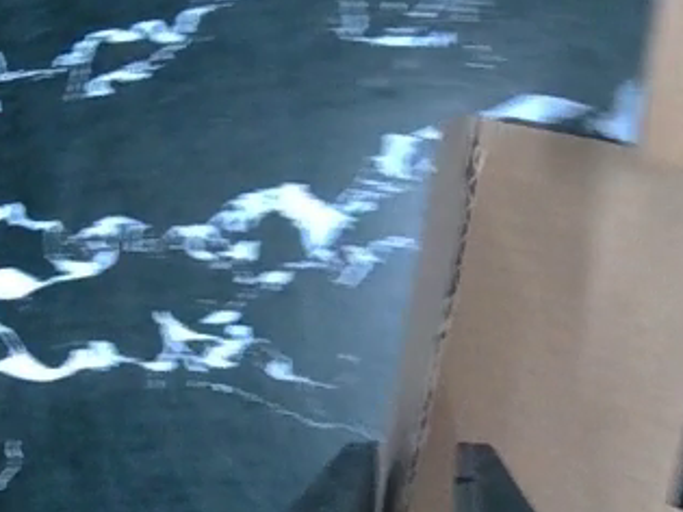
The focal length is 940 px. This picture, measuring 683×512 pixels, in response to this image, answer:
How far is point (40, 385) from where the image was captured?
0.211m

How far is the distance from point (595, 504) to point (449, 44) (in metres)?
0.086

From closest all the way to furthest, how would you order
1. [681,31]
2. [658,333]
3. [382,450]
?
1. [681,31]
2. [658,333]
3. [382,450]

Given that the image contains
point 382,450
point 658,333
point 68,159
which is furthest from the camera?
point 68,159

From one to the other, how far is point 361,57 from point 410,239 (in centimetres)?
3.4

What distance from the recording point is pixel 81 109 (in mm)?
201

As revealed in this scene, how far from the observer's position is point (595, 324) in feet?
0.527

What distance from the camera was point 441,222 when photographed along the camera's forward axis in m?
0.173

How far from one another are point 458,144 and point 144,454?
9.4cm

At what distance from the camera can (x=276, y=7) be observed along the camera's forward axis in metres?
0.183

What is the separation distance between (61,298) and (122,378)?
0.070 ft

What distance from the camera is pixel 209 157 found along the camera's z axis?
0.191 meters

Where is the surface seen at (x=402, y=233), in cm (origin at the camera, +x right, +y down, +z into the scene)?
(1.2, -0.4, 17.7)

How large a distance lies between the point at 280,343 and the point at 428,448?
0.036 meters

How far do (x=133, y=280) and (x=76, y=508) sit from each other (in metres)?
0.054

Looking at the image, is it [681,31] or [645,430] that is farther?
[645,430]

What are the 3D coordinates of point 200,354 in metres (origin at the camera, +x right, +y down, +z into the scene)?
(-0.028, 0.020, 0.195)

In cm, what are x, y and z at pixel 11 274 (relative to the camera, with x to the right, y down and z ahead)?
(-6.9, 0.5, 21.1)

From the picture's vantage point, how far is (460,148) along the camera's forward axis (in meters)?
0.171

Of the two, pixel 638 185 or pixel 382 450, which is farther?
pixel 382 450

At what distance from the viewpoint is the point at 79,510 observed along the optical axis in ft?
0.689

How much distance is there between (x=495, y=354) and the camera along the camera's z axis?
169 mm
